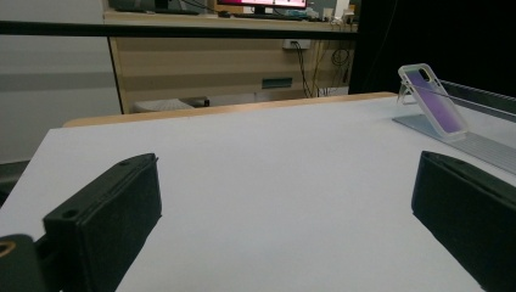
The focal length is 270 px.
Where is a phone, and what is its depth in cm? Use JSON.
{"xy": [420, 79], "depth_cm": 46.9}
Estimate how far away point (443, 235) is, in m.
0.08
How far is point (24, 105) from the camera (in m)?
1.15
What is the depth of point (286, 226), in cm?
23.5
